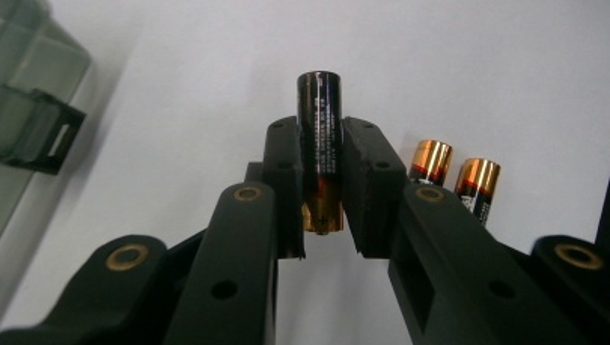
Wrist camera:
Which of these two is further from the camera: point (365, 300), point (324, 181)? Point (365, 300)
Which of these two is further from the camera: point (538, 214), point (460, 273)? Point (538, 214)
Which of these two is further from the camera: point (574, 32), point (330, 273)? Point (574, 32)
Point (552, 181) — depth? Around 14.8 centimeters
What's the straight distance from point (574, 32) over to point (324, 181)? Around 15.4 centimeters
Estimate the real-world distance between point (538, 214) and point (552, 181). Around 1.7 centimeters
